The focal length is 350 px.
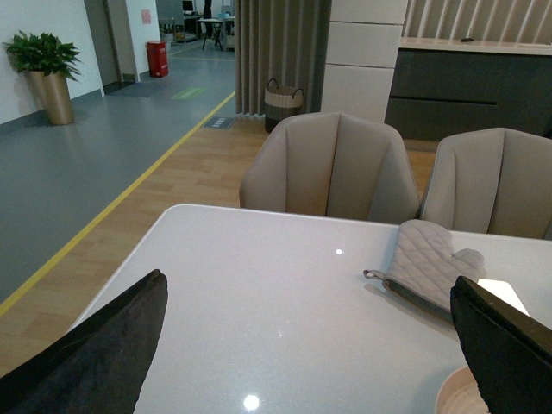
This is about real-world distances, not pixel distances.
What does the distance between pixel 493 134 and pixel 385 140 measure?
247mm

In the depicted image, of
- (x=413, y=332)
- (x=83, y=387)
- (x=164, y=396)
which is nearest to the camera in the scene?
(x=83, y=387)

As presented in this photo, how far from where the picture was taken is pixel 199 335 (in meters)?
0.50

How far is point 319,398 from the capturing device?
0.42 metres

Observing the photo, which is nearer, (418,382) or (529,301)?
(418,382)

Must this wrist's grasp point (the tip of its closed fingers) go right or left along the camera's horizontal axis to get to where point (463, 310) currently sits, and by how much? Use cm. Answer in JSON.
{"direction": "right", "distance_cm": 4.2}

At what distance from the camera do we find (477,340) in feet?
0.28

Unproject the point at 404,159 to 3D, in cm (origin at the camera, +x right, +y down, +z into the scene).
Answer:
(30.9, -12.4, 82.0)

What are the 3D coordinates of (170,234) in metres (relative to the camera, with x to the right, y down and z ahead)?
(-0.224, 0.047, 0.733)

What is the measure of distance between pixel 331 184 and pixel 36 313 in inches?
50.87

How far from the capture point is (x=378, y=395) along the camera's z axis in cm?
42.8

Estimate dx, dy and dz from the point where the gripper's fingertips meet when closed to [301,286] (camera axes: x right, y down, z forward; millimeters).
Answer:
(36, 108, 495)

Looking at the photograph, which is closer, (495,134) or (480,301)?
(480,301)

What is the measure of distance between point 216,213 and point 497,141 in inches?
26.75

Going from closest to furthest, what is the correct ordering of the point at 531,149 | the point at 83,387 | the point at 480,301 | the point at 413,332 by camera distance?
the point at 83,387 → the point at 480,301 → the point at 413,332 → the point at 531,149

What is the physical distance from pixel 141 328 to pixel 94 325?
12 millimetres

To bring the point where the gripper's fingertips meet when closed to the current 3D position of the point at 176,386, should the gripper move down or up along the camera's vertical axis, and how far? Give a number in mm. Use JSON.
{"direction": "down", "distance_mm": 199}

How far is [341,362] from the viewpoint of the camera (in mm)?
467

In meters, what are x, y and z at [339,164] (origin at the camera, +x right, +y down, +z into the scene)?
(0.160, -0.119, 0.866)

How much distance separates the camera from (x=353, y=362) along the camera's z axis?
46.7 cm

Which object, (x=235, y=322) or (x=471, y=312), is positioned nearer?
(x=471, y=312)

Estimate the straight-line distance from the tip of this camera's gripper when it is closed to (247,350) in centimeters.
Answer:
41.9

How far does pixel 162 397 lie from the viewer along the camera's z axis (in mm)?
419

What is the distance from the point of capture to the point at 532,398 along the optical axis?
0.234 feet

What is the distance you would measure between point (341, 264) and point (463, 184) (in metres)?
0.40

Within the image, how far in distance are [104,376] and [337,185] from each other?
840 millimetres

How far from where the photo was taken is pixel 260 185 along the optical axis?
34.20 inches
